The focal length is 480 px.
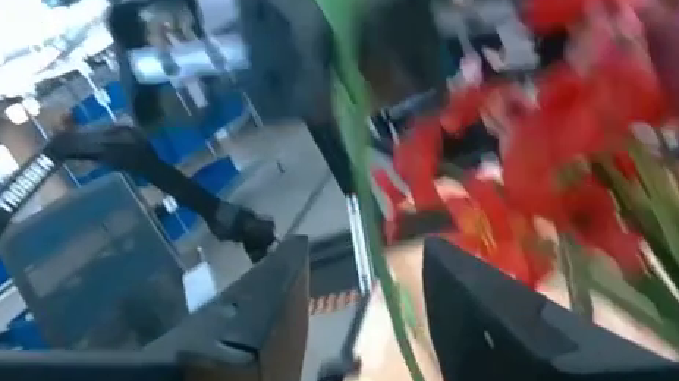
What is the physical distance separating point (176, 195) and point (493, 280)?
800 millimetres

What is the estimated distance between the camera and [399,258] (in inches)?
29.89

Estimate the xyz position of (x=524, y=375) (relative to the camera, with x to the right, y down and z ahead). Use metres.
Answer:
(0.024, 0.025, 0.064)

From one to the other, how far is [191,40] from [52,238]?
61.49 inches

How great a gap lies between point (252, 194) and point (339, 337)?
157.50 inches

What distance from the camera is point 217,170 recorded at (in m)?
4.42

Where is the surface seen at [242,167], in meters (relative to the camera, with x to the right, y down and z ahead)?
(-0.984, -0.233, 4.765)

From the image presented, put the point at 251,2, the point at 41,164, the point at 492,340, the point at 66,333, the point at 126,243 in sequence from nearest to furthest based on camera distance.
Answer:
1. the point at 492,340
2. the point at 251,2
3. the point at 41,164
4. the point at 66,333
5. the point at 126,243

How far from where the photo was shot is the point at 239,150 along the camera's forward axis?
191.42 inches

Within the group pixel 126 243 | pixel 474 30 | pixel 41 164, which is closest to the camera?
pixel 474 30

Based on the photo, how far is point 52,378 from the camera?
3.4 centimetres

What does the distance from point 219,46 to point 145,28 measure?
3.4 cm

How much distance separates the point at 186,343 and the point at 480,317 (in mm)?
45

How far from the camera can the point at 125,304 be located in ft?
5.18

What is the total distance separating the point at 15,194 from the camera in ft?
1.53

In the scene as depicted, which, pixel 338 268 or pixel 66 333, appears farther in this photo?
pixel 66 333

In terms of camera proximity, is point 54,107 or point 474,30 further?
point 54,107

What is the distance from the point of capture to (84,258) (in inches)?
59.97

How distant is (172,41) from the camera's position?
0.19 m

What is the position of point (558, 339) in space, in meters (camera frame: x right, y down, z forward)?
(0.029, 0.020, 0.064)

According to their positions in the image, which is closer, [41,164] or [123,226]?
[41,164]

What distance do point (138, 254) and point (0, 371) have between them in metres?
1.73

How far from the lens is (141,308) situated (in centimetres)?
160.3
